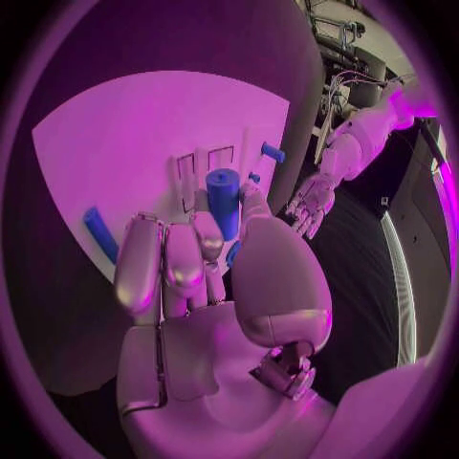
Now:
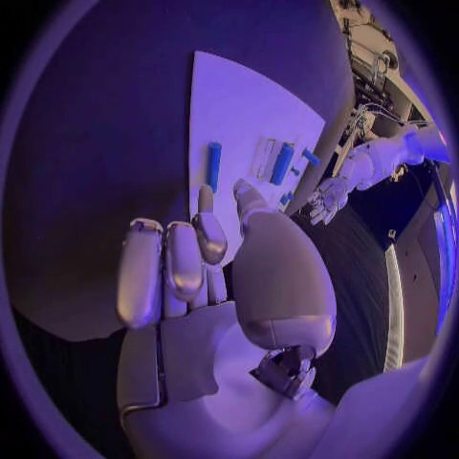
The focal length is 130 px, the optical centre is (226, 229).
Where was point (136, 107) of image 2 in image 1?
out of view
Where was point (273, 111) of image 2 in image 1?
[181, 113]
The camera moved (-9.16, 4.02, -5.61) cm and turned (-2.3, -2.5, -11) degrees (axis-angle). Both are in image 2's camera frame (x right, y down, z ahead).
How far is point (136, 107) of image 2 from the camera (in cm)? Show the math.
Match in image 1: out of view, so can't triangulate
Depth ≈ 7.2 cm
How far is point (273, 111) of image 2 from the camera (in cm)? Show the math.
Match in image 1: (181, 113)
Lens distortion: too large to triangulate
Depth ≈ 15.6 cm
